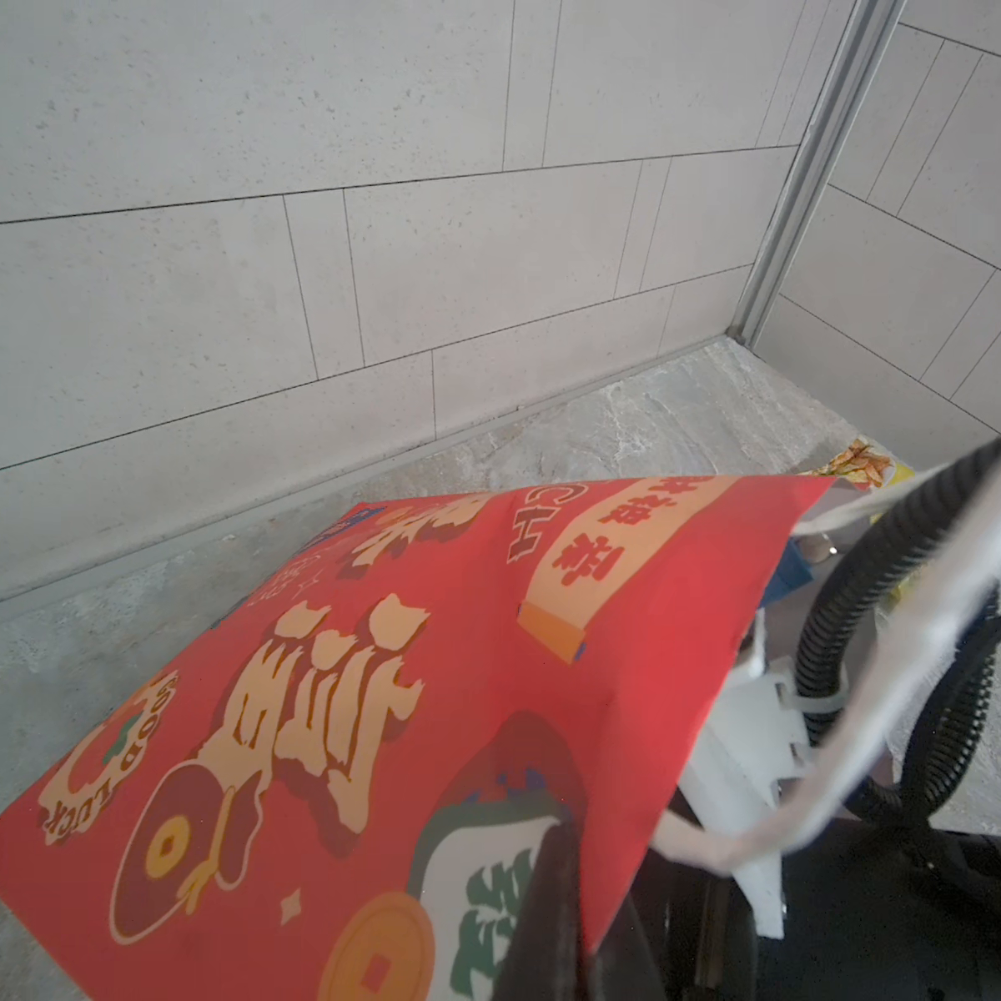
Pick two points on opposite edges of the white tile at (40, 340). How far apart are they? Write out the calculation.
Actual span ≈ 12.4 cm
Opposite edges: (28, 223), (53, 451)
Span in pixels = √((53 − 28)² + (451 − 223)²) = 229 px
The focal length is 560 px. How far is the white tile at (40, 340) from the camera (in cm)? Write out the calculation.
Depth = focal length × actual span ÷ span in pixels = 560 × 12.4 ÷ 229 = 30.3 cm
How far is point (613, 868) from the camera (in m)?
0.076
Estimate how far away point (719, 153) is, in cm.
56.4
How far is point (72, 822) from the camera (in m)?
0.158
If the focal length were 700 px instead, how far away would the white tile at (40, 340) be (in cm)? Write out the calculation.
Depth = focal length × actual span ÷ span in pixels = 700 × 12.4 ÷ 229 = 37.9 cm
